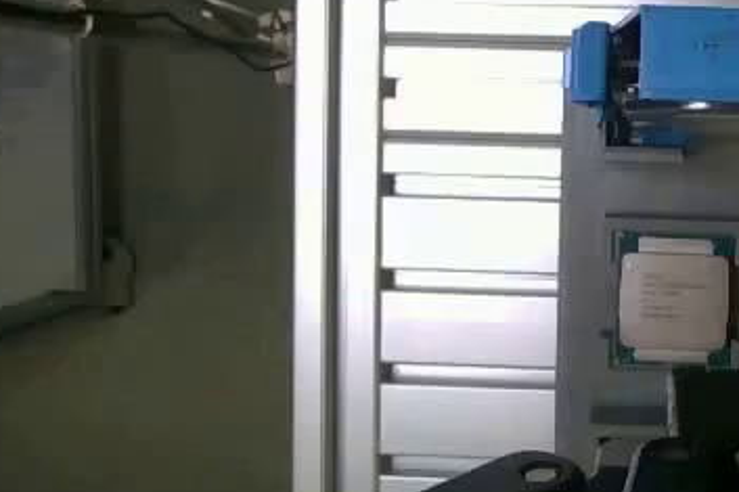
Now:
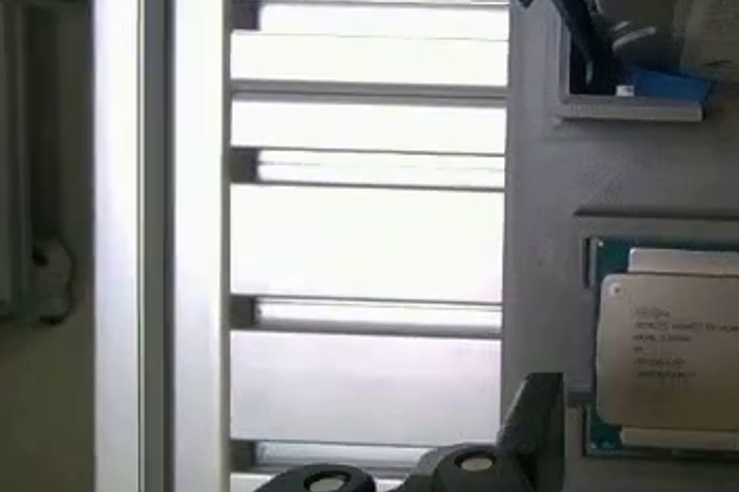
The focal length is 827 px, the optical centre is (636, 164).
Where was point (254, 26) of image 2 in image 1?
[394, 94]
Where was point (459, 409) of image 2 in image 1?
[532, 341]
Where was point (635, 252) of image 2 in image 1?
[642, 240]
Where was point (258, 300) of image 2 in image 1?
[398, 271]
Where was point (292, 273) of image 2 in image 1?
[421, 254]
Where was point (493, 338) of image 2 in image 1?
[552, 296]
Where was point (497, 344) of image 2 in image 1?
[555, 300]
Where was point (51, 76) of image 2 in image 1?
[114, 90]
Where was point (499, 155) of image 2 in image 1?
[556, 179]
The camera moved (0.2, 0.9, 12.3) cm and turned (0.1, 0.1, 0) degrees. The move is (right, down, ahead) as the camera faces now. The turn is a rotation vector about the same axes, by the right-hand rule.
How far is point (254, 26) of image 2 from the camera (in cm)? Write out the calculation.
Same point in image 1: (394, 94)
Lens distortion: small
With the camera's turn undone = (394, 94) rotated by (-0.1, -0.1, 0) degrees = (392, 95)
Shift in x = 392 − 254 = 138 px
Pixels from centre = 392 − 636 = -244 px
Depth = (focal length × move right − pixels from centre × move ahead) / shift = (827 × 0.2 − (-244) × 12.3) / 138 = (165.4 − (-3001.2)) / 138 = 3166.6 / 138 = 22.9 cm
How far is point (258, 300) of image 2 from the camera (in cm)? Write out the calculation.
Same point in image 1: (398, 271)
Lens distortion: small
With the camera's turn undone = (398, 271) rotated by (-0.1, -0.1, 0) degrees = (396, 273)
Shift in x = 396 − 258 = 138 px
Pixels from centre = 396 − 636 = -240 px
Depth = (focal length × move right − pixels from centre × move ahead) / shift = (827 × 0.2 − (-240) × 12.3) / 138 = (165.4 − (-2952)) / 138 = 3117.4 / 138 = 22.6 cm
